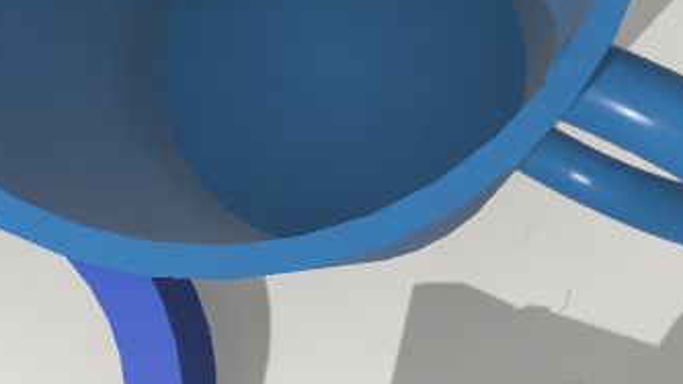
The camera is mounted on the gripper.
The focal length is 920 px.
- Find the distance between the mug near <265, 29> and the camera. [millimetres] Roughly is fine. Tell me briefly.
- Maybe 190 mm.
- Depth of the spot at pixel <122, 54> from the viewer in millimetres? Roughly is fine. Answer in a sentence.
- The depth is 169 mm.
- What's the depth to the spot at pixel <456, 54> in millimetres? Roughly is fine. Tell me briefly.
- Close to 185 mm.
- Estimate the distance between the camera and the spot at pixel <526, 231>. [millimetres] Roughly is fine. Tell me briefly.
- 185 mm or so.
- Of the spot at pixel <183, 144> and the spot at pixel <538, 31>, which has the smaller depth? Answer in a sentence.
- The spot at pixel <538, 31> is closest.
- Does the spot at pixel <142, 304> fall at a range of less than 300 mm from the camera?
- yes
- Based on this photo, what's the distance between the mug near <265, 29> and the spot at pixel <142, 304> in millimetres? Roughly is fine. Answer in a sentence.
- The distance is about 60 mm.
